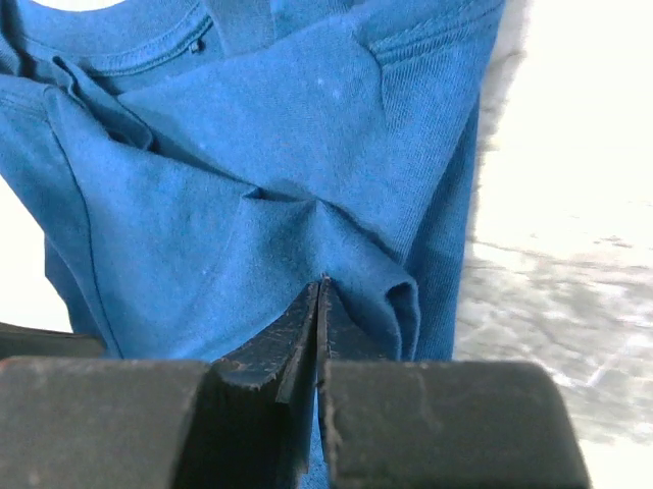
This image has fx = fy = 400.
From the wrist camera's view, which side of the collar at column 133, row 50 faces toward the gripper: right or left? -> right
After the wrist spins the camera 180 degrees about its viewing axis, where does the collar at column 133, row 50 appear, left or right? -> right
